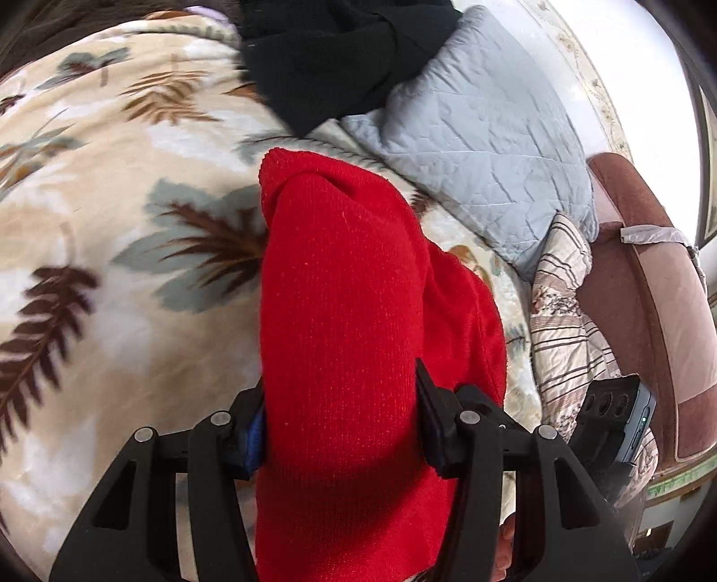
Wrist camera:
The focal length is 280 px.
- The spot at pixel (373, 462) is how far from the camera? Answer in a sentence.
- The z-distance from the camera to the spot at pixel (373, 462) is 7.6 cm.
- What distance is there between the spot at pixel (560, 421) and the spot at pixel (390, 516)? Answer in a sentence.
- The 3D distance between the spot at pixel (560, 421) and the spot at pixel (390, 516) comes to 47.8 cm.
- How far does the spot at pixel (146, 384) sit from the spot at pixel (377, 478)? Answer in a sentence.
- The segment joining the spot at pixel (377, 478) and the spot at pixel (146, 384) has a length of 13.4 cm.
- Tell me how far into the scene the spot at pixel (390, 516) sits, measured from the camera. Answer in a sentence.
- From the lens, the spot at pixel (390, 516) is about 7.2 cm away.
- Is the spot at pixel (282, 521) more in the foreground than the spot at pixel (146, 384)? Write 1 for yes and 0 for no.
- 1
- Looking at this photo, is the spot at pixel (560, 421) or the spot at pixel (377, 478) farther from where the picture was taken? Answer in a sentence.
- For the spot at pixel (560, 421) versus the spot at pixel (377, 478), the deeper object is the spot at pixel (560, 421).
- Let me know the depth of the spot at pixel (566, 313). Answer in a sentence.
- The estimated depth of the spot at pixel (566, 313) from the camera is 44.8 cm.
